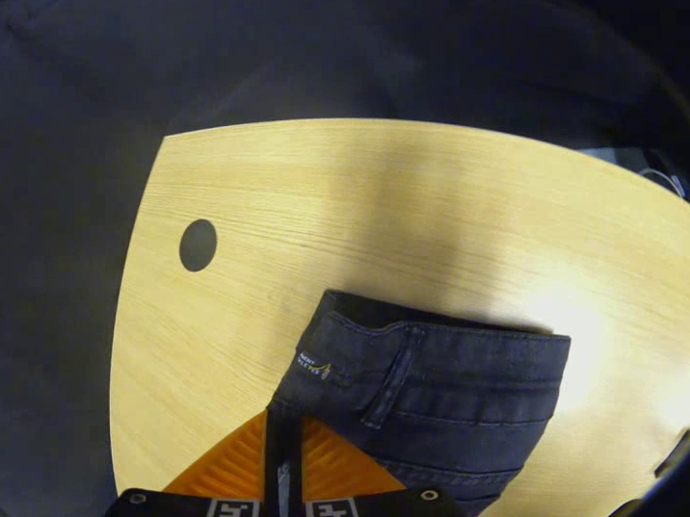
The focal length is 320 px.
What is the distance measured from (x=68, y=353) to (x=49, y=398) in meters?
0.08

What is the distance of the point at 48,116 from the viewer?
145 millimetres

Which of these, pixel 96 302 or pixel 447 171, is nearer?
pixel 447 171

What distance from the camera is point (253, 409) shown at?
219 millimetres

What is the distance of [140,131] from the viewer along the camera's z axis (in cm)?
25.1

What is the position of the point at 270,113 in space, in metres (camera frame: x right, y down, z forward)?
(-0.093, -0.239, 0.389)

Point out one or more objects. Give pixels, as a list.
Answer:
- jeans (438, 395)

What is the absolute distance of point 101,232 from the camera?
245 mm

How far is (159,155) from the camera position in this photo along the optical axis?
0.32 m

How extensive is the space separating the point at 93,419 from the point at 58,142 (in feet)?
1.33

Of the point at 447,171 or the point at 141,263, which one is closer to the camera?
the point at 447,171

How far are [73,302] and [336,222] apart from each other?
0.931 feet

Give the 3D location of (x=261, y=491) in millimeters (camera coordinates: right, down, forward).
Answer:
(-19, 74, 61)

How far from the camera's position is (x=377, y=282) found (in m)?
0.21

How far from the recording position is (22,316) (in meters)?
0.17

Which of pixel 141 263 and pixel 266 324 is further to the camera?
pixel 141 263

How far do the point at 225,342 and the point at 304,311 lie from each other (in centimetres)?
8.1

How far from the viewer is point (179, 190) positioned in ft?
0.97
